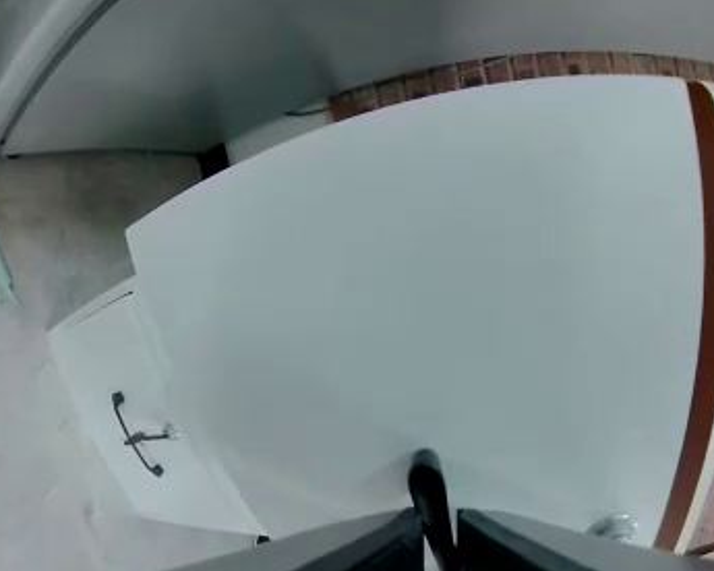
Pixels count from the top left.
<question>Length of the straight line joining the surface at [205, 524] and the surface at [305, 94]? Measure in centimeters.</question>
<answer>77.7 centimeters</answer>
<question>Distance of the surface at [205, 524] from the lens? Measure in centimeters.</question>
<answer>34.7 centimeters</answer>
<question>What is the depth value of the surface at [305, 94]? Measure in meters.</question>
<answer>0.647 meters</answer>
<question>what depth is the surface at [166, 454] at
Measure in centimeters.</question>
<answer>33.1 centimeters</answer>
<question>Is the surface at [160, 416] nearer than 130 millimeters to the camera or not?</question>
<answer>Nope</answer>
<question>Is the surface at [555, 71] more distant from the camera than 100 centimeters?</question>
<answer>Nope</answer>
